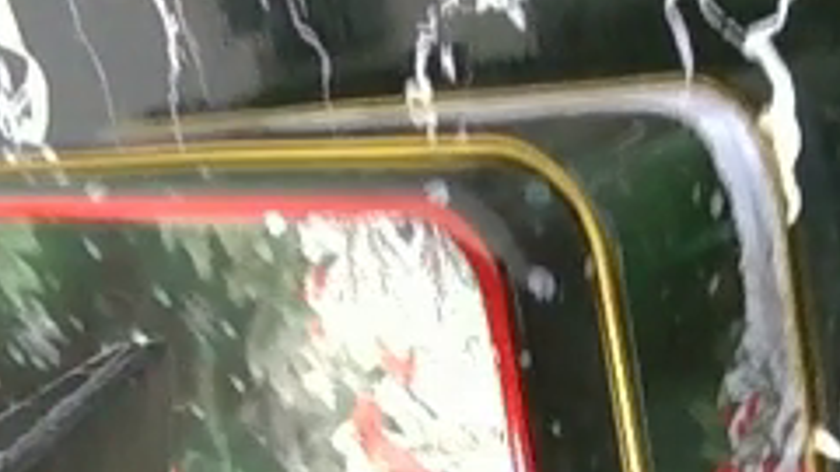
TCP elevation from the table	6.5 cm
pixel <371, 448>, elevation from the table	6.2 cm
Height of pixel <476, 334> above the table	6.2 cm
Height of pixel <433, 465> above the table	6.2 cm
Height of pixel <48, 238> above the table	6.2 cm
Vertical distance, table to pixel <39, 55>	0.0 cm
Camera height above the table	17.1 cm
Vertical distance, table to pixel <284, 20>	0.0 cm
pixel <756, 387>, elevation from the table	1.5 cm
